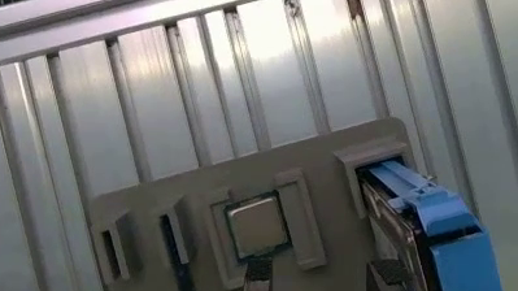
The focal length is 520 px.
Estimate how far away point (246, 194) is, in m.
0.324
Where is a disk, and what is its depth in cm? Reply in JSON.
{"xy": [448, 240], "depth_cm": 17.7}
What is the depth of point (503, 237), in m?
0.334
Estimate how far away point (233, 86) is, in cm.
33.6
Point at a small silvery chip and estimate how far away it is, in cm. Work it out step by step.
Location: (255, 224)
Edge pixels: (232, 235), (283, 219)
Size in the image = sqrt((283 - 232)^2 + (235 - 219)^2) = 53 px
True size: about 3.2 cm
Depth = focal length * true size / size in the image = 520 * 3.2 / 53 = 31.4 cm
